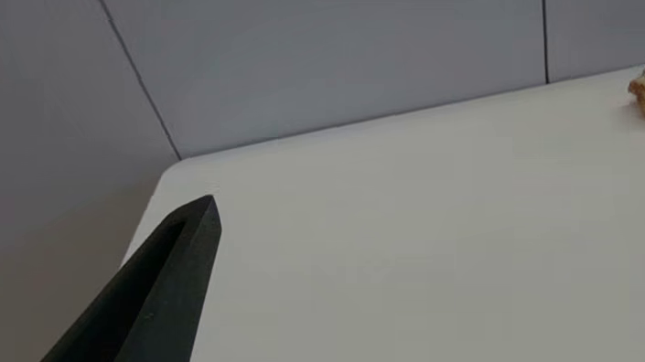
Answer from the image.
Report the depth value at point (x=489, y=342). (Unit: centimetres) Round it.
35 cm
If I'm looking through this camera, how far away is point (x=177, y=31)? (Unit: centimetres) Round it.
59 cm
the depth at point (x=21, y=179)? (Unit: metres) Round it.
0.69 m
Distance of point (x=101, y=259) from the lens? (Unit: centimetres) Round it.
75 cm
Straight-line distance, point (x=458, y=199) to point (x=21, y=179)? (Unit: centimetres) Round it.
48 cm
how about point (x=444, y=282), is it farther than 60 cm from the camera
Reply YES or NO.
NO
